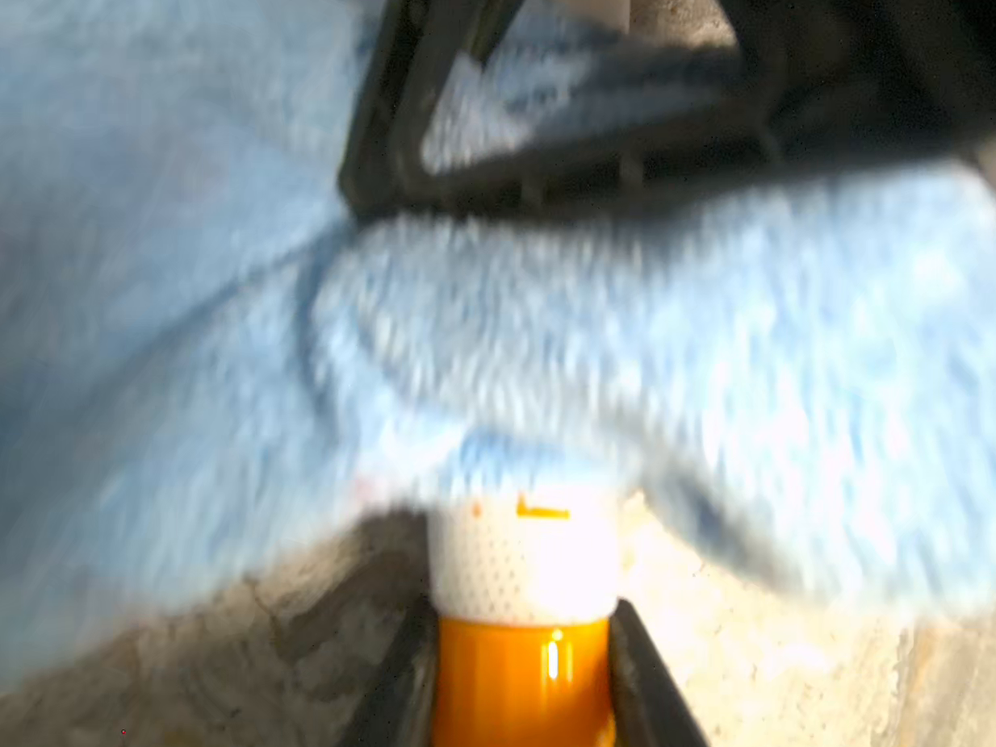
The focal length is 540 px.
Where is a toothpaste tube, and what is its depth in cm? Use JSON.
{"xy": [525, 562], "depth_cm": 8.2}
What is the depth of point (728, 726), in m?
0.112
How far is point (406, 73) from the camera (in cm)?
7.4
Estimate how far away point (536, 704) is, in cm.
7.7
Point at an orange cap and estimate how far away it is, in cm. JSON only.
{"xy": [525, 703], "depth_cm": 7.7}
